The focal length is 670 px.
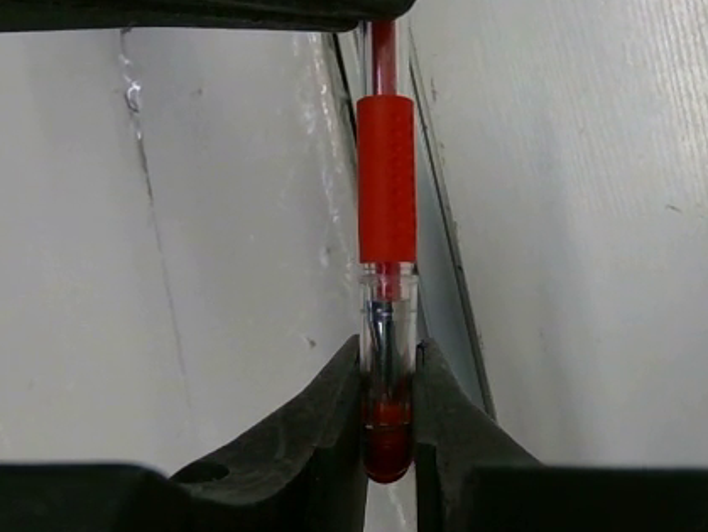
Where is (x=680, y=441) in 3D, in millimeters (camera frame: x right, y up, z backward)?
(154, -83, -300)

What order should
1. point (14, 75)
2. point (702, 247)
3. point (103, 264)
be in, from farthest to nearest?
1. point (14, 75)
2. point (103, 264)
3. point (702, 247)

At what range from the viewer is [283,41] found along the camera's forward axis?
1.288 ft

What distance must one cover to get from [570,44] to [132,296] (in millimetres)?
320

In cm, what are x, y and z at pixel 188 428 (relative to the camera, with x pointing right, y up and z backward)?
(-10.6, -10.5, -44.1)

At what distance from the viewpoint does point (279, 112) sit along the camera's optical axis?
396 mm

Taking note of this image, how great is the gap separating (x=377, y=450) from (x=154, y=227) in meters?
0.364

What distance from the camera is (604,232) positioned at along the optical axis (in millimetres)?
315

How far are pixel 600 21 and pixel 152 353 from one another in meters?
0.340

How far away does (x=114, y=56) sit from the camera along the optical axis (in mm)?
463

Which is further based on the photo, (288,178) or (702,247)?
(288,178)

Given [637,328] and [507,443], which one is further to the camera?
[637,328]

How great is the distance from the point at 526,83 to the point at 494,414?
0.565 ft

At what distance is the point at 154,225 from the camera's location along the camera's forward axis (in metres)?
0.449

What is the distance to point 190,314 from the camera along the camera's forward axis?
43.5cm

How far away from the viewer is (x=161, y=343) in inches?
17.74

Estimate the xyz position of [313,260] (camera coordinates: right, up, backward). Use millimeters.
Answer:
(-23, 3, -387)

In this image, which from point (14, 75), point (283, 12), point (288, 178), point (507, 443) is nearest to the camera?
point (507, 443)

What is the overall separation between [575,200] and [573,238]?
0.063 feet

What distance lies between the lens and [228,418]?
421 millimetres

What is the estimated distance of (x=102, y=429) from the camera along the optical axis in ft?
1.569

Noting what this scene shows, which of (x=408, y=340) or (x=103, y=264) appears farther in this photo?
(x=103, y=264)

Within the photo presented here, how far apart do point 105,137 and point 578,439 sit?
1.185ft
